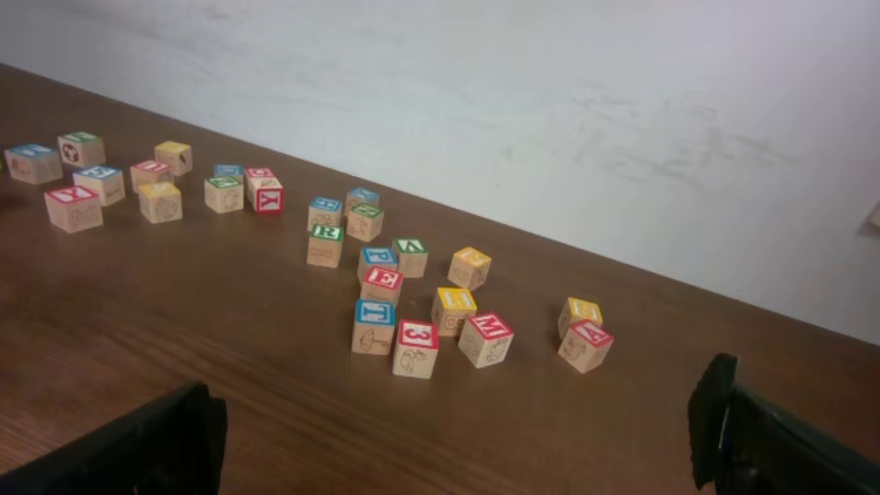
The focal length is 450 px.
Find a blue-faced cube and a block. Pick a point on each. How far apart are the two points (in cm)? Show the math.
Blue-faced cube: pixel (99, 178), depth: about 44.4 cm
Block: pixel (417, 348), depth: about 32.8 cm
Difference in the image plane: about 35.5 cm
Depth difference = 44.4 - 32.8 = 11.6 cm
Distance = sqrt(difference in the image plane^2 + depth difference^2) = sqrt(35.5^2 + 11.6^2) = 37.3 cm
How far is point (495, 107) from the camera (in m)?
0.573
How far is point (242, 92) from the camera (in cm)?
66.9
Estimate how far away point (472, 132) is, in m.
0.595
